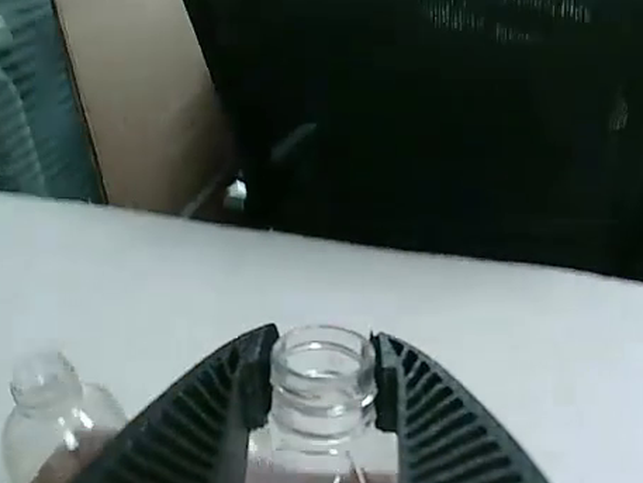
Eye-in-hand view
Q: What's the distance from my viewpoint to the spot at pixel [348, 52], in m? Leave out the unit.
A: 0.563
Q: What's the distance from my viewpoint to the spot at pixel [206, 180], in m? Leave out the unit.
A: 1.665
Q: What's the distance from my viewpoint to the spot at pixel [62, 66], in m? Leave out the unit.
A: 1.140
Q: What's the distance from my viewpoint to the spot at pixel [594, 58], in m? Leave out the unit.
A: 0.495
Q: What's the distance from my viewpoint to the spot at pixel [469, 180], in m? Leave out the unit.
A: 0.626
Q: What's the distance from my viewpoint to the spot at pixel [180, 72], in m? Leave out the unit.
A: 1.468
